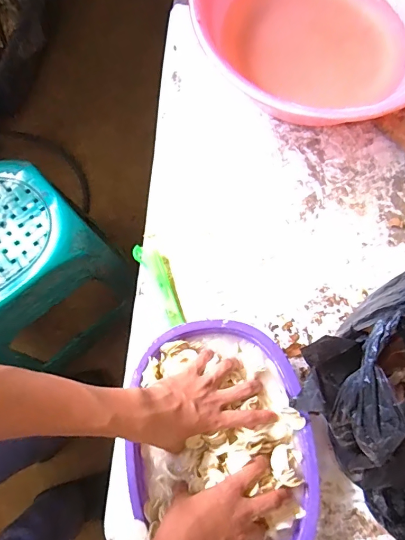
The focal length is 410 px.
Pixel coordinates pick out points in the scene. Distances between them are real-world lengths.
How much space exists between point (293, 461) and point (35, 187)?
62.5cm

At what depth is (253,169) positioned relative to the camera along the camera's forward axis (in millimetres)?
689

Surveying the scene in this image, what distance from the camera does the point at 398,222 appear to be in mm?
647

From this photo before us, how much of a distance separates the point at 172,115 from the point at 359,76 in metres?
0.339

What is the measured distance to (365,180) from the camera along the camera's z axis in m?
0.672

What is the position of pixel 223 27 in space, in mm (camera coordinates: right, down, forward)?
(38, -416, 706)

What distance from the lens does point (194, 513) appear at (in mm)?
403

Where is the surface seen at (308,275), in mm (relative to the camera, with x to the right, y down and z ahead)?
(165, 9, 622)

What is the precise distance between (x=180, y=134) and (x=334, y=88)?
28.5 cm

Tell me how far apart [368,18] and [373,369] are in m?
0.717

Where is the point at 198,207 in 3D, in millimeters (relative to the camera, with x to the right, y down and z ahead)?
(-6, -102, 673)

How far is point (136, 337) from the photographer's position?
0.596 m

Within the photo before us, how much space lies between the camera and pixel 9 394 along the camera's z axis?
1.102 feet

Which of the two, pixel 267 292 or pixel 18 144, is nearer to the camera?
pixel 267 292

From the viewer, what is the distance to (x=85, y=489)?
1.014m

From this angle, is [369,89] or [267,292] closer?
[267,292]

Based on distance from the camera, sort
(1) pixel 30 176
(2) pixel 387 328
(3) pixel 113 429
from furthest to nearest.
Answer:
(1) pixel 30 176 → (3) pixel 113 429 → (2) pixel 387 328

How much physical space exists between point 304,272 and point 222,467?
0.307 metres

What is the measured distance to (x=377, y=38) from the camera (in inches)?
28.52

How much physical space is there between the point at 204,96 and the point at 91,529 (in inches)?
48.37

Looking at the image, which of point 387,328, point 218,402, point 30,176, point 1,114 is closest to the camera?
point 387,328

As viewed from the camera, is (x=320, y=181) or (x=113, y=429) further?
(x=320, y=181)

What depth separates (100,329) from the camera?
3.222 feet
